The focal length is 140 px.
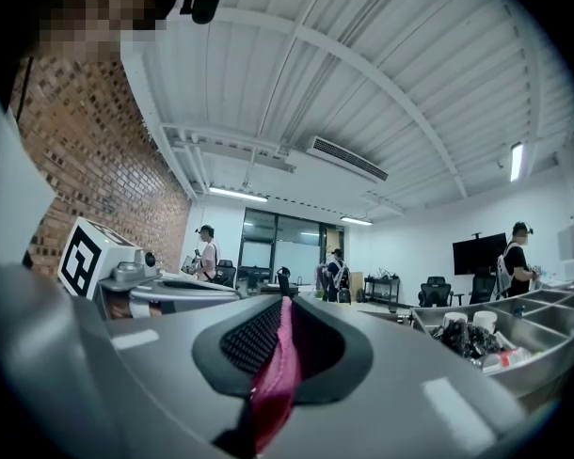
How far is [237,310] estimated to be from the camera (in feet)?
0.24

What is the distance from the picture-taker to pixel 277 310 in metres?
0.10

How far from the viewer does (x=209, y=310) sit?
0.227ft

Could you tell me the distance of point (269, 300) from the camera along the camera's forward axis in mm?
96

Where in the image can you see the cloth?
(271, 383)

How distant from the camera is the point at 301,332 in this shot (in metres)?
0.09

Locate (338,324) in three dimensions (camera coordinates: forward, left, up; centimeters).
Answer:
(6.6, -2.6, -5.0)

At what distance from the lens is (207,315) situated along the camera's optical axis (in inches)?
2.55

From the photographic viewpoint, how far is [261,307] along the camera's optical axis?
0.276ft

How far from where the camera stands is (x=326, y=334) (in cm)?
6.8
